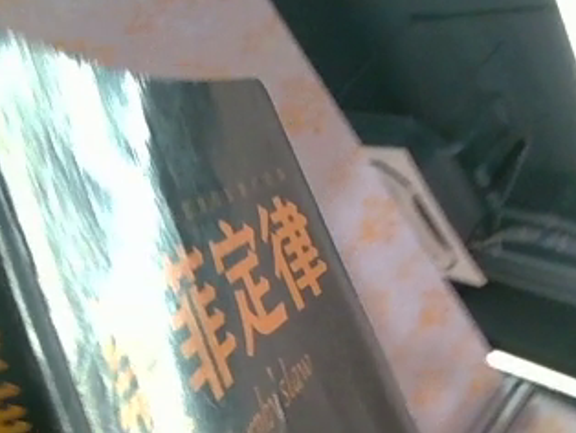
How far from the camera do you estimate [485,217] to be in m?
3.383

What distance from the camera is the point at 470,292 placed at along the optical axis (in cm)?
354.8

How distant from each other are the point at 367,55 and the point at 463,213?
3.067ft

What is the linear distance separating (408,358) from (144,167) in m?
0.686

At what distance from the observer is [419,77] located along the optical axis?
3.611m

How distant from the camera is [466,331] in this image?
0.812m

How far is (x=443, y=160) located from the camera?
126.84 inches

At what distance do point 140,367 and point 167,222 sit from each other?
0.028m

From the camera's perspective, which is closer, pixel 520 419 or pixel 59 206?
pixel 59 206

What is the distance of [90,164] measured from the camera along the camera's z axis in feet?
0.324

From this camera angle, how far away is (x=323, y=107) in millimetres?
629

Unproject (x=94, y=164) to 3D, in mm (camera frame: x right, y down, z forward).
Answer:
(-26, -7, 100)

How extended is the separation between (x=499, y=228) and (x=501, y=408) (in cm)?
259.5

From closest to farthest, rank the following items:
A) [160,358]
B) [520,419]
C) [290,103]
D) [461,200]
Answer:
[160,358]
[290,103]
[520,419]
[461,200]

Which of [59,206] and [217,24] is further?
[217,24]

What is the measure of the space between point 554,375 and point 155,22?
10.088 ft

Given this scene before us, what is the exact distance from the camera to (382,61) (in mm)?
3682

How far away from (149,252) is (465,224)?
11.013 ft

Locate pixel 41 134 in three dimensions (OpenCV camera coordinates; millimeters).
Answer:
(-30, -10, 90)

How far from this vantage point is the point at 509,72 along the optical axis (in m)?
3.250

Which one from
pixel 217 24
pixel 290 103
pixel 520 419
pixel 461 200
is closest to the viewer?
pixel 217 24

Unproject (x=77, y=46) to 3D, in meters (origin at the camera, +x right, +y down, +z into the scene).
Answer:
(-0.141, -0.113, 0.503)

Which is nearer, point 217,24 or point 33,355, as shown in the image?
point 33,355
